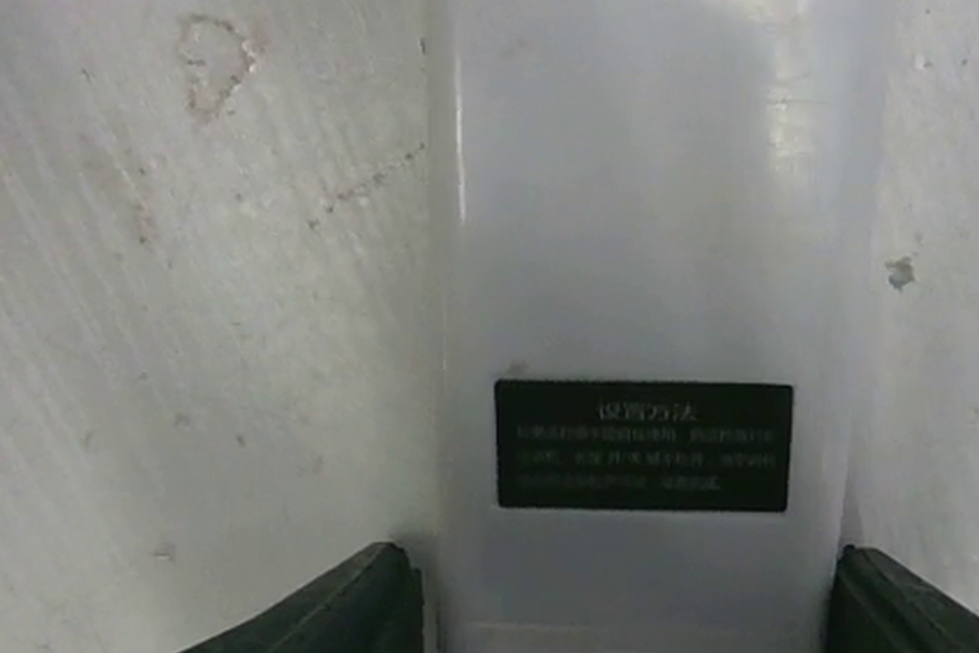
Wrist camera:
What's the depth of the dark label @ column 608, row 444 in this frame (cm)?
Roughly 12.7 cm
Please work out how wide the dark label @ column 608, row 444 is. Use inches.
Roughly 0.6 in
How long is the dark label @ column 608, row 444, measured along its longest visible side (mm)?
Roughly 37 mm
